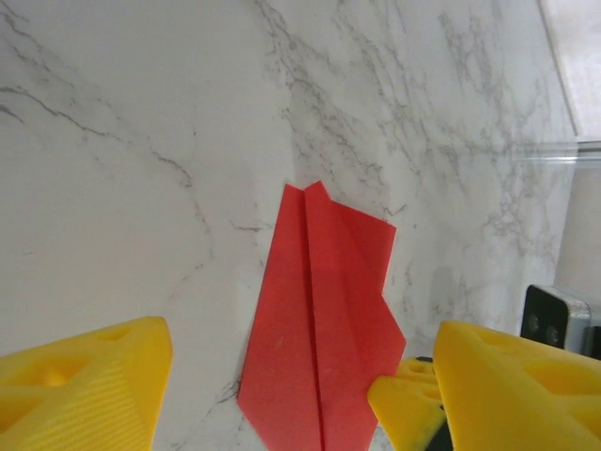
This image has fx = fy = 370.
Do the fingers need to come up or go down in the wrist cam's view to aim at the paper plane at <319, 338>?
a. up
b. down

b

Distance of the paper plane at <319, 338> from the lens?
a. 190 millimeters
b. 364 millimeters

a

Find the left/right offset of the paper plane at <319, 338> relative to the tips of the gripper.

Right by 8 millimeters

